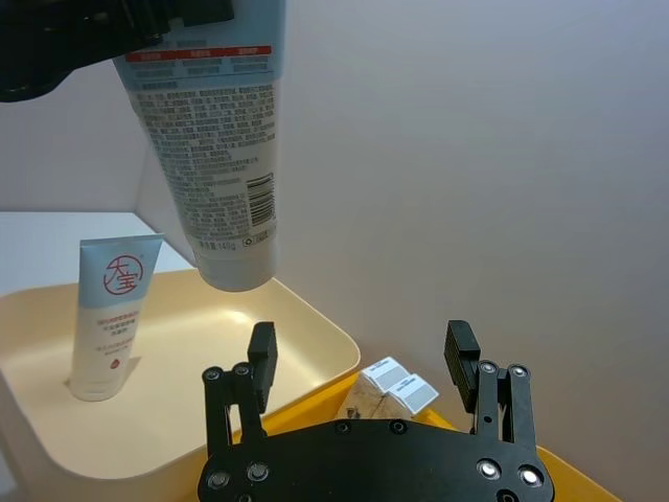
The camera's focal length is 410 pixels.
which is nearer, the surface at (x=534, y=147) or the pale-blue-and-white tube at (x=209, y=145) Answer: the pale-blue-and-white tube at (x=209, y=145)
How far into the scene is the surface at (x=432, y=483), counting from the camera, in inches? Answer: roughly 4.1 in
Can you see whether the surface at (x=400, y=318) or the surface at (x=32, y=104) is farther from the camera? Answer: the surface at (x=32, y=104)
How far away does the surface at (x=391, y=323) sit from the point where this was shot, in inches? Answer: roughly 19.8 in
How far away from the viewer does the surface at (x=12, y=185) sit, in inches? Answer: roughly 26.0 in
